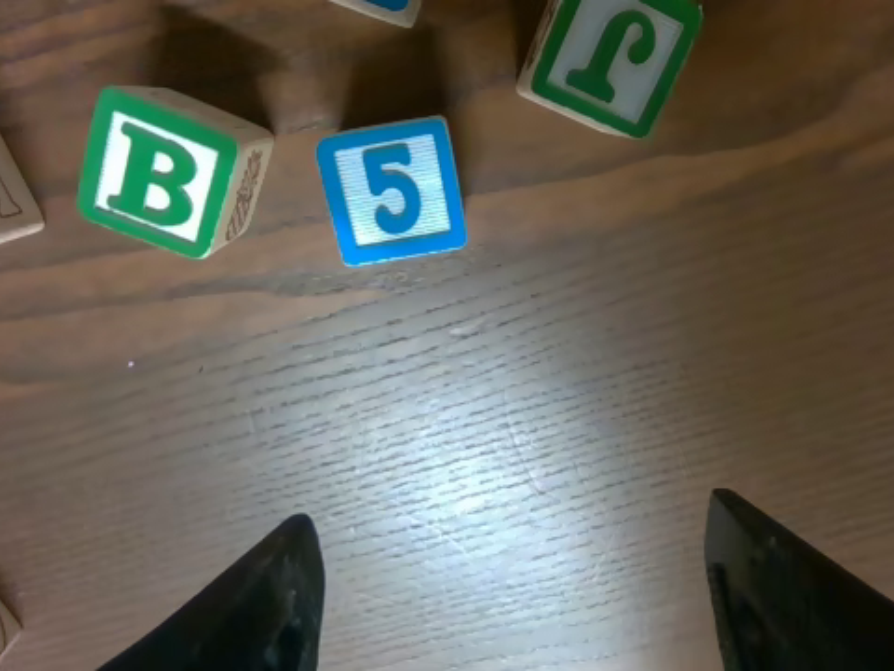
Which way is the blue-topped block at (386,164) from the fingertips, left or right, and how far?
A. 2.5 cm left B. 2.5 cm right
A.
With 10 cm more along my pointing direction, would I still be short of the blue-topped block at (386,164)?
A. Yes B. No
B.
